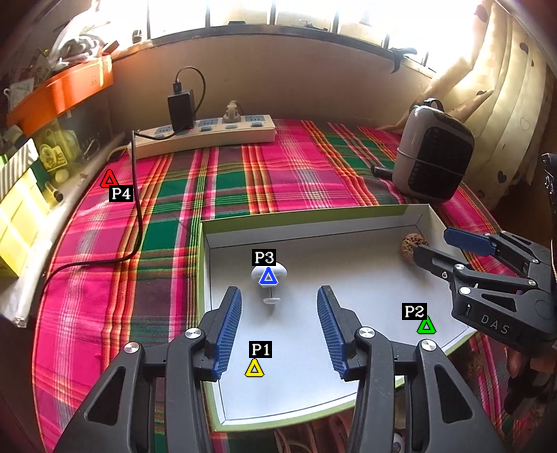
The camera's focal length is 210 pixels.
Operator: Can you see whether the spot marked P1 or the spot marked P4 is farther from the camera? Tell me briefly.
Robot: That's the spot marked P4.
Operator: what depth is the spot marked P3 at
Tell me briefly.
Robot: 14.9 centimeters from the camera.
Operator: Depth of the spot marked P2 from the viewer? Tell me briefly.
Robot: Around 14.7 centimeters.
